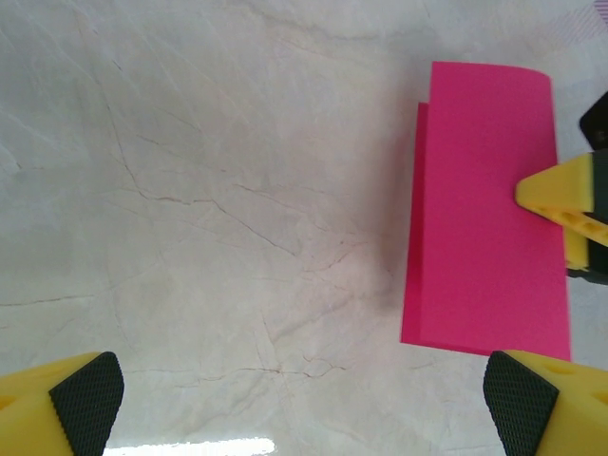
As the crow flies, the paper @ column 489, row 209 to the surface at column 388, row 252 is 75 mm.
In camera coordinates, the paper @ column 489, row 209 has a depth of 223 mm.
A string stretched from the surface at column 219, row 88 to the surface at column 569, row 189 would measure 196 mm.
